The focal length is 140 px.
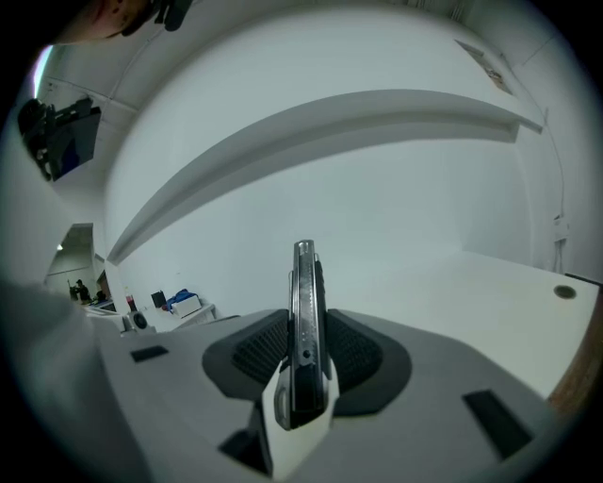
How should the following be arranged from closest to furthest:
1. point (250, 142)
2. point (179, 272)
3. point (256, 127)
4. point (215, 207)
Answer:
point (256, 127) → point (250, 142) → point (215, 207) → point (179, 272)

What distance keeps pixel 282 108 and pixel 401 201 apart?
588 millimetres

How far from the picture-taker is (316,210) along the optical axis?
575 mm

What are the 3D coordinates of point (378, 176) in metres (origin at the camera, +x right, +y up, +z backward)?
(0.306, 0.261, -0.520)

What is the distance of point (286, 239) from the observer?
60.6 centimetres

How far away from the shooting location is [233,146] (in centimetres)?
51.8

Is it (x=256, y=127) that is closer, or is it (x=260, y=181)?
(x=256, y=127)

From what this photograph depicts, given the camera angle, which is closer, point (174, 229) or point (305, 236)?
point (305, 236)

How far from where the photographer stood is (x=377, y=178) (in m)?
0.52

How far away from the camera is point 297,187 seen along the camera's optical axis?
1.906ft

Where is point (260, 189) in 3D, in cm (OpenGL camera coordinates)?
(-19.7, 23.1, -60.9)

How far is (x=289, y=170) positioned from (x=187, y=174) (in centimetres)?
52.9

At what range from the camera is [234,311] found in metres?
0.69

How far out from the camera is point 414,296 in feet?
1.70

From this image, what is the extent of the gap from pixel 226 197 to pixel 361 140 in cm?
68.2

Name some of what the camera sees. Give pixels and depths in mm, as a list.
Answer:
- utility knife [304,282]: 117 mm

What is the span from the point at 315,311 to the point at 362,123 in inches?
29.38

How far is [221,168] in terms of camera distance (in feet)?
2.07
